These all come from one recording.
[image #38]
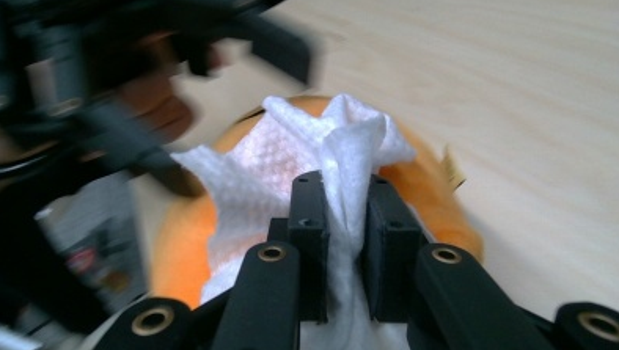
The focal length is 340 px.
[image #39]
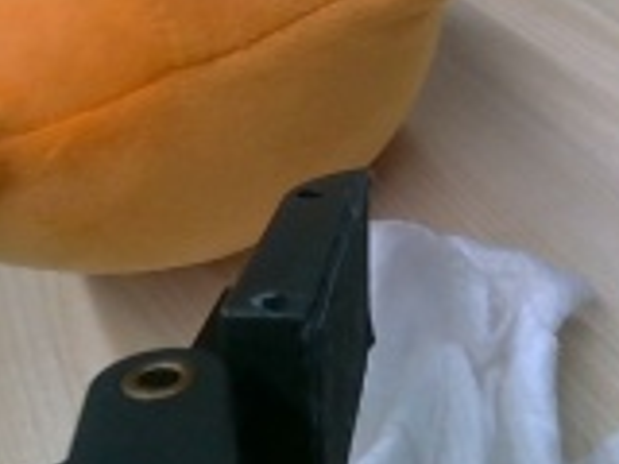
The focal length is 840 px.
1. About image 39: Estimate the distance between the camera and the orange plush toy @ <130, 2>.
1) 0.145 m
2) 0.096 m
1
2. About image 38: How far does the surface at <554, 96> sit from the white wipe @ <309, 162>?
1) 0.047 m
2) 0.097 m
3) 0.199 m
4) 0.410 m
3
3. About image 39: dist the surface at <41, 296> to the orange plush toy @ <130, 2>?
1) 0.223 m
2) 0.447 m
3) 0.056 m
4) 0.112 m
4
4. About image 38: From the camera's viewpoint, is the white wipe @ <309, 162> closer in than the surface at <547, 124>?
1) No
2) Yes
2
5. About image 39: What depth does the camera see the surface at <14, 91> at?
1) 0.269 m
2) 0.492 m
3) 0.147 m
3
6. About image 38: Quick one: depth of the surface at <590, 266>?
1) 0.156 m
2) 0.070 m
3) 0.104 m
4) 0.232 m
1
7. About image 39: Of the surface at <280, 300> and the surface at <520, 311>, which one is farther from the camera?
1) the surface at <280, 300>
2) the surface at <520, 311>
2
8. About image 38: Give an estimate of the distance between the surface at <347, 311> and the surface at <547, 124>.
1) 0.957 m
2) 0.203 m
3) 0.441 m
2
